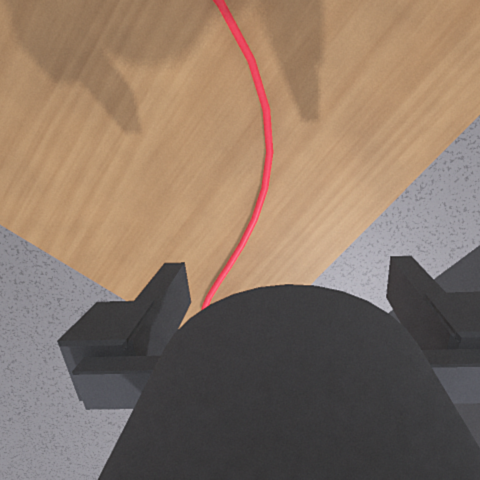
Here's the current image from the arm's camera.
the spot at (281, 67) forward offset from the jaw tips along the approach axis = 3.3 in
the spot at (432, 77) sideways distance from gripper = 3.3 in to the right
the spot at (94, 446) horizontal side vs hand = Left
TCP to the spot at (432, 77) along tool axis = 3.4 in
the spot at (94, 446) forward separation from the fingertips along the approach axis = 3.2 in
